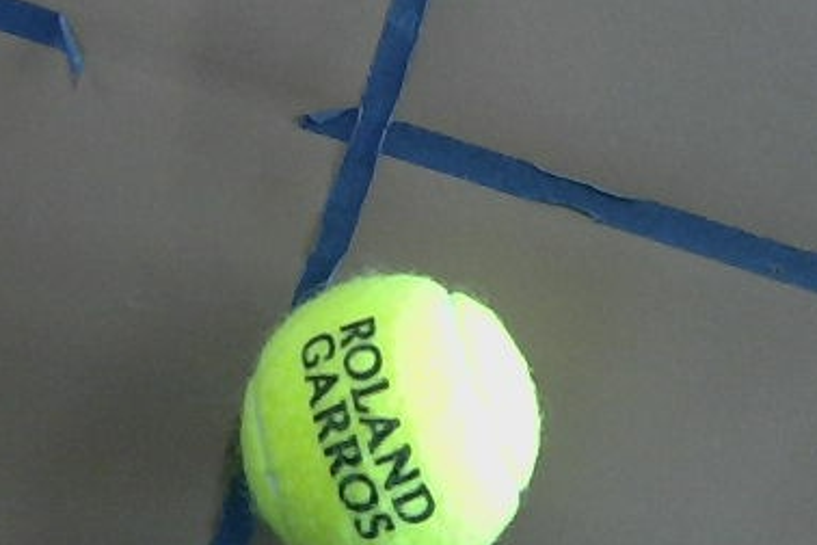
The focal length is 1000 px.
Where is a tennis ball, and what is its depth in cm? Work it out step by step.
Pixel: (390, 403)
Edge pixels: (252, 372), (521, 492)
Span in the image = √((521 - 252)² + (492 - 372)²) = 295 px
Physical span ≈ 6.5 cm
Depth = focal length × physical span / span in the image = 1000 × 6.5 / 295 = 22.0 cm
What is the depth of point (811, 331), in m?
0.26
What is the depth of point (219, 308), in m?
0.27
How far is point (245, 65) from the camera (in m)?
0.27
